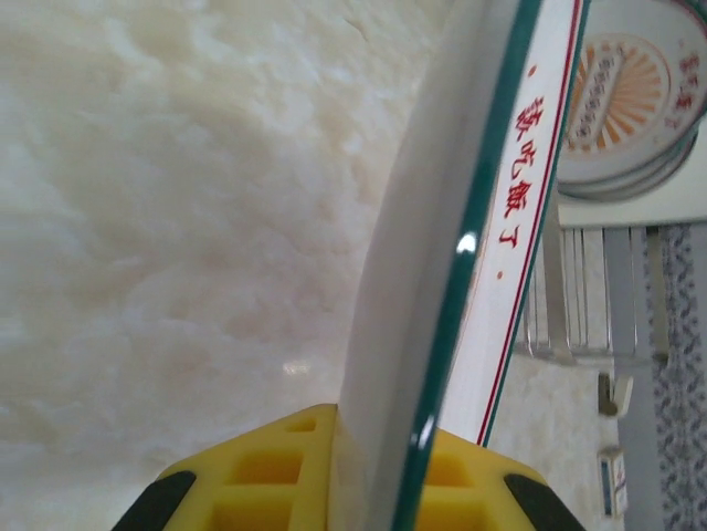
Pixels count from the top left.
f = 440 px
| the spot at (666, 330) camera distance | 52.5 centimeters. |
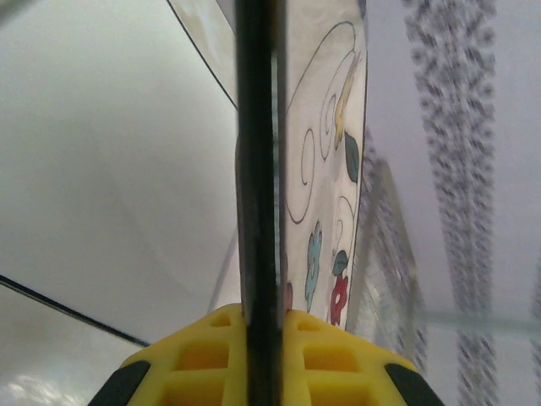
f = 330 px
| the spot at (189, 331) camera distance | 7.7 centimeters. |
